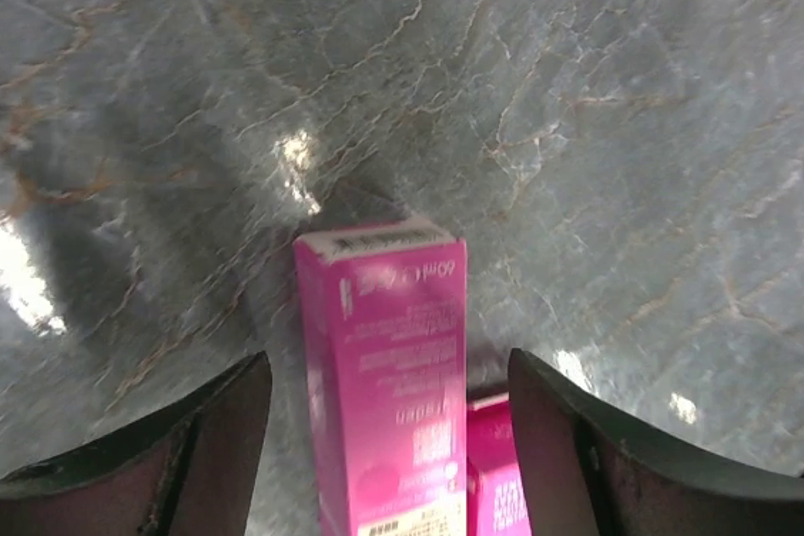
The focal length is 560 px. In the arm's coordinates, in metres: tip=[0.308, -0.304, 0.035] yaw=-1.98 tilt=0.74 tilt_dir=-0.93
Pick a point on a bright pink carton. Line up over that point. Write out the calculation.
Bright pink carton: pixel (381, 287)
Spot straight below the gripper: (388, 366)
Offset right in the picture ≈ -0.006 m
Offset up in the picture ≈ 0.024 m
Picture right, in the arm's axes = (cos(yaw), sin(yaw)) = (cos(-1.98), sin(-1.98)) = (-0.398, -0.917)
Picture up, in the arm's axes = (-sin(yaw), cos(yaw)) = (0.917, -0.398)
Move = offset right × picture right + offset up × picture up = -0.006 × (-0.398, -0.917) + 0.024 × (0.917, -0.398) = (0.024, -0.004) m
New position = tip + move = (0.308, -0.304) + (0.024, -0.004) = (0.332, -0.308) m
Length of the move = √(0.024² + (-0.004)²) = 0.024 m
Already lined up (within 0.02 m)? 0.024 ≥ 0.02, so no
